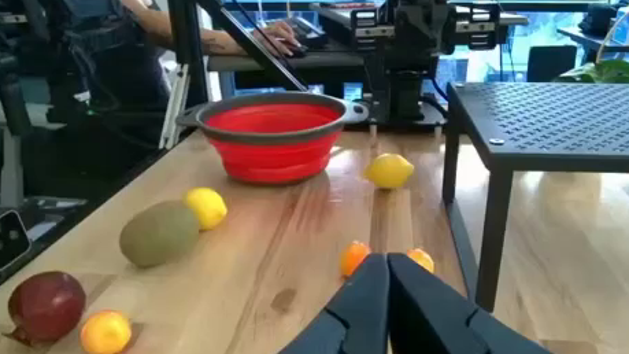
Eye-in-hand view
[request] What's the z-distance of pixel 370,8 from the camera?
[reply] 23.0 inches
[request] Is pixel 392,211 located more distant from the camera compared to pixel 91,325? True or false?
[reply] true
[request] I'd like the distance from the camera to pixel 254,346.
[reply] 12.7 inches
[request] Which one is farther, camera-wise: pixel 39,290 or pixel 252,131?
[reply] pixel 252,131
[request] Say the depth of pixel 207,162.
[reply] 25.6 inches
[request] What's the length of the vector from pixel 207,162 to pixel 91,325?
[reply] 14.1 inches
